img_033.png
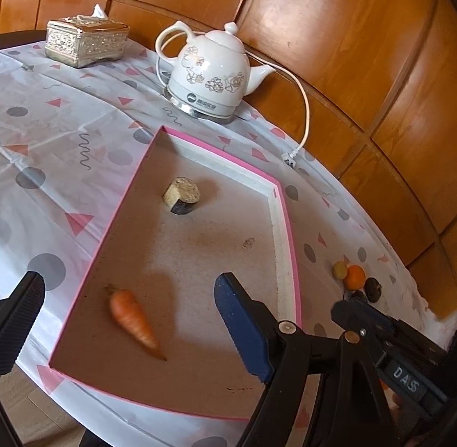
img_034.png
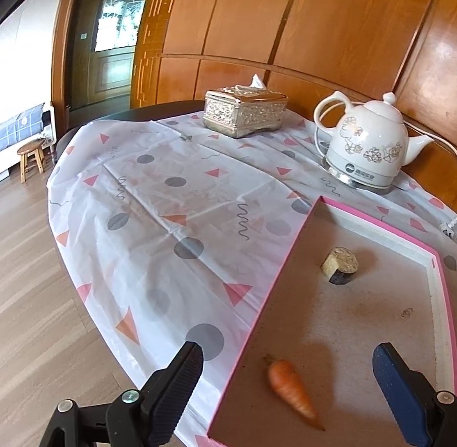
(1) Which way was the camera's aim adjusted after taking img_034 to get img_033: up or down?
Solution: down
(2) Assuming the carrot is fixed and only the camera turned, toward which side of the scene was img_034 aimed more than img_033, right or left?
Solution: left
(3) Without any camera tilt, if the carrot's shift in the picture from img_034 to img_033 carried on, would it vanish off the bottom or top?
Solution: top
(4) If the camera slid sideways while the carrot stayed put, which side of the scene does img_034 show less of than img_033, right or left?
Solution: right
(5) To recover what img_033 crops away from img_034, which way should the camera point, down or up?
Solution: up
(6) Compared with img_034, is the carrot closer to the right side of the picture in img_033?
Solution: no
